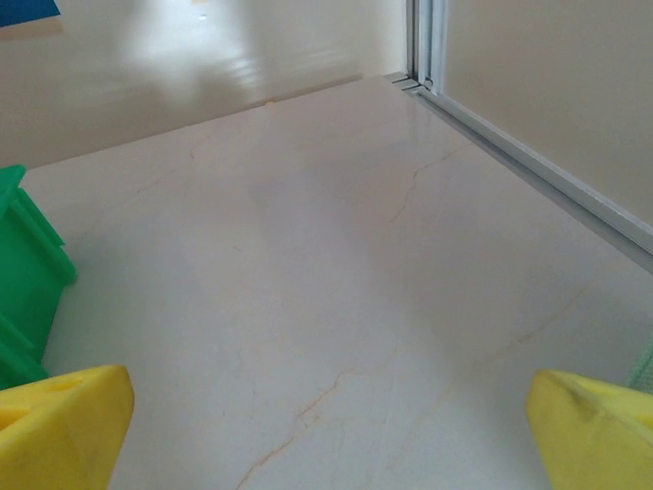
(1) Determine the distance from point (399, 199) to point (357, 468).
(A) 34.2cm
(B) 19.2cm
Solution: B
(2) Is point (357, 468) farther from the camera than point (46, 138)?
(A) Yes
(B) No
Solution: B
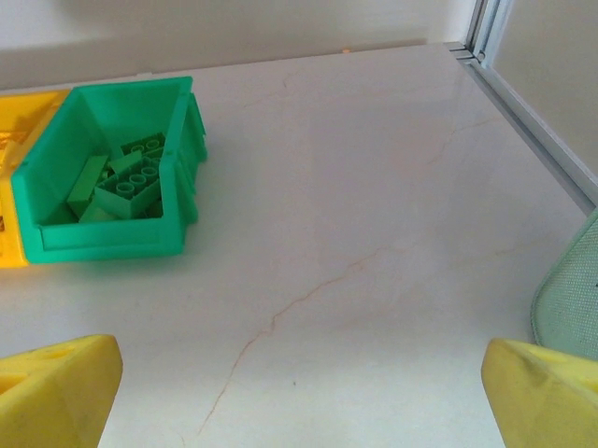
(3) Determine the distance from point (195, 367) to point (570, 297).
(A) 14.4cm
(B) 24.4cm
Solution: B
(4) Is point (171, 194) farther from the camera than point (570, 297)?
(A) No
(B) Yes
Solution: B
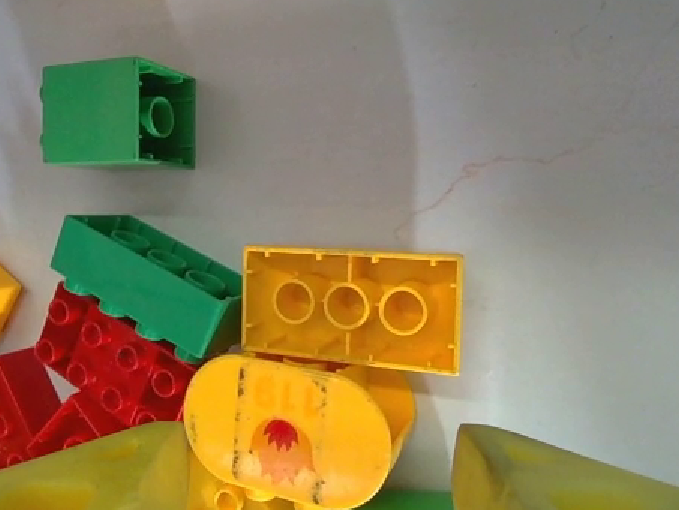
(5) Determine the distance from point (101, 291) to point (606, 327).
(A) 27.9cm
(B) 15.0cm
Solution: B
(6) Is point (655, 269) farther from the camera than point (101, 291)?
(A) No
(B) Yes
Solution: A
